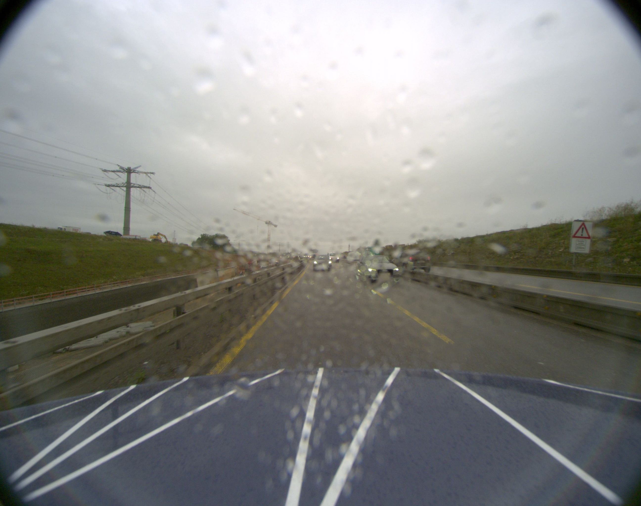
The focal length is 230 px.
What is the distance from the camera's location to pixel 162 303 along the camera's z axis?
180ft

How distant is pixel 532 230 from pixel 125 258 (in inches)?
3134

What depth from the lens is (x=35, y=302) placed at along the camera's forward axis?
103 ft

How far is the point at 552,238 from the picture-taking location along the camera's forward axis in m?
22.6

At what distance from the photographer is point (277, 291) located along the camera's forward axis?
9736 millimetres

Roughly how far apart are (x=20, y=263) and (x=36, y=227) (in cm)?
1921

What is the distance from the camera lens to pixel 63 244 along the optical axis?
155 ft

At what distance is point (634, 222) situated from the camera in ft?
58.2

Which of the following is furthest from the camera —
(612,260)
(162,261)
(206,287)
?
(206,287)

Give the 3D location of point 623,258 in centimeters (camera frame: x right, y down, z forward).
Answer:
(2013, 21, 1499)

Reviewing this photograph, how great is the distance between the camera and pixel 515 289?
929 centimetres

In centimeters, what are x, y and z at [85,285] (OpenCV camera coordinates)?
(-4276, 551, 4067)

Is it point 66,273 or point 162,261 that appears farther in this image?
point 162,261

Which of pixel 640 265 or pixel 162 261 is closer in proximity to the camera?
pixel 640 265

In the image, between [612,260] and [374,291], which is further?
[612,260]

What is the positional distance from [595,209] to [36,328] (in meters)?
67.3

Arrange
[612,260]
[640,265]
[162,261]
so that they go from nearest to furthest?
[640,265] < [612,260] < [162,261]

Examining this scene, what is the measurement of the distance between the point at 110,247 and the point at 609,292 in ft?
265

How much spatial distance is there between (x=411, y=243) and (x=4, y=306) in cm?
7105

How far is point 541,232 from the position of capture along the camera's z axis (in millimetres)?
24713

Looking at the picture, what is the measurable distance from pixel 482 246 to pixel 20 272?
2749 inches

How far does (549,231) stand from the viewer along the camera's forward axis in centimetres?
2383

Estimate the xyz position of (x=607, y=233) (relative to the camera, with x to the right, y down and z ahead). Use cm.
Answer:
(2339, -183, 1842)
